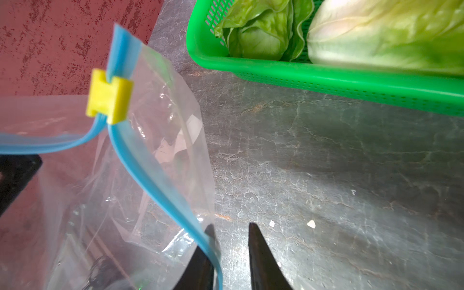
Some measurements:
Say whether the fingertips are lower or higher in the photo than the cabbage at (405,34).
Lower
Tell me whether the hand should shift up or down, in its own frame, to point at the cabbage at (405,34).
Up
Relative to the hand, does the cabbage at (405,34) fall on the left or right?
Right
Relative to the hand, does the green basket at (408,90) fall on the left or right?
Right
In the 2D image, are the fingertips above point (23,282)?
Yes
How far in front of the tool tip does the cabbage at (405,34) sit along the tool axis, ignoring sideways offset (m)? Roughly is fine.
0.08m
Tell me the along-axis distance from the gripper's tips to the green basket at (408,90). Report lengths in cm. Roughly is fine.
5cm
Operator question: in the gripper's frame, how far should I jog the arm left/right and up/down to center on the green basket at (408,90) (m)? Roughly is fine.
0.12m to the right, 0.07m up
